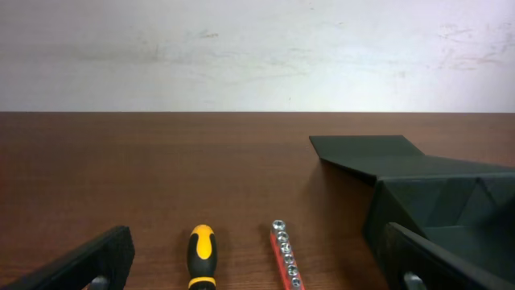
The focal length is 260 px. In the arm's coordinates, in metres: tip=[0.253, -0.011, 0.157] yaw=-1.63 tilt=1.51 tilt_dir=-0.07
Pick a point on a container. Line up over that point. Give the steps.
Container: at (418, 176)
Going straight down, the gripper lands: below the picture
Gap right in the picture ≈ 0.187 m
Gap up in the picture ≈ 0.173 m
Picture right, in the arm's axes = (cos(yaw), sin(yaw)) = (cos(-1.63), sin(-1.63)) = (-0.059, -0.998)
Picture up, in the arm's axes = (-sin(yaw), cos(yaw)) = (0.998, -0.059)
Move = gap right × picture right + gap up × picture up = 0.187 × (-0.059, -0.998) + 0.173 × (0.998, -0.059) = (0.162, -0.197) m
New position = tip + move = (0.253, -0.011) + (0.162, -0.197) = (0.415, -0.208) m
Distance to move = √(0.162² + (-0.197)²) = 0.255 m
Lined up before the move (within 0.02 m)? 0.255 ≥ 0.02, so no
